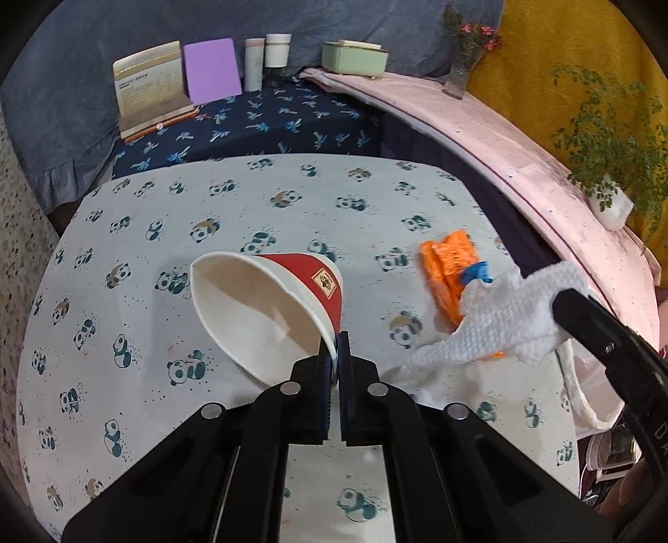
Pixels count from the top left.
(1) What distance separates the point at column 300, row 77 from the camera, in centimeters?
Solution: 71.3 centimeters or so.
(2) What distance separates the point at column 226, row 384 from the camera, in centimeters?
Solution: 16.9 centimeters or so.
(3) What distance separates the red paper cup at column 267, row 309 from the camera, in centimeters?
Solution: 14.6 centimeters or so.
(4) What distance separates the table at column 125, row 292 from the camera, in centimeters?
Solution: 19.6 centimeters or so.
(5) What distance separates the point at column 185, row 263 from the camera, in centimeters?
Solution: 22.7 centimeters or so.
